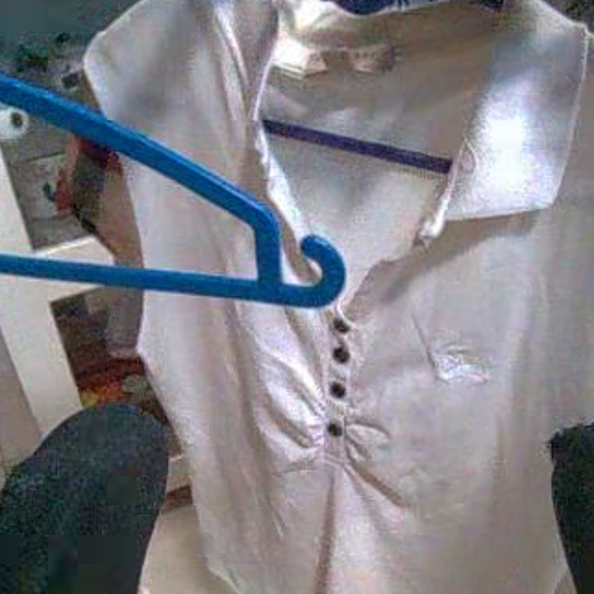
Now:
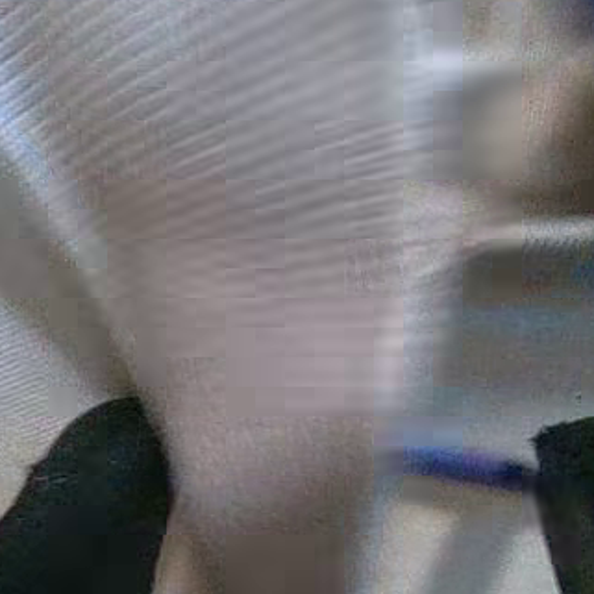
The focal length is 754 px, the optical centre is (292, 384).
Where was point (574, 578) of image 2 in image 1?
on the gripper
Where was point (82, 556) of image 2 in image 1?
on the gripper
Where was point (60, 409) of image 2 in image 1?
out of view
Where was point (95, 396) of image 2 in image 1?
out of view
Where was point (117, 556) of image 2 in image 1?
on the gripper
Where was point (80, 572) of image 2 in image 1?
on the gripper
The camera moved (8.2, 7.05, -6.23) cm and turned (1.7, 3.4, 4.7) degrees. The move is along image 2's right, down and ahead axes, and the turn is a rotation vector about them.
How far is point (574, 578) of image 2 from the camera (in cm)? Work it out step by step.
In image 1: it moves with the camera, so can't triangulate
Depth by eye ≈ 8.8 cm
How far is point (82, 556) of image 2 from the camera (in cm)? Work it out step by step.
In image 1: it moves with the camera, so can't triangulate
Depth by eye ≈ 6.8 cm
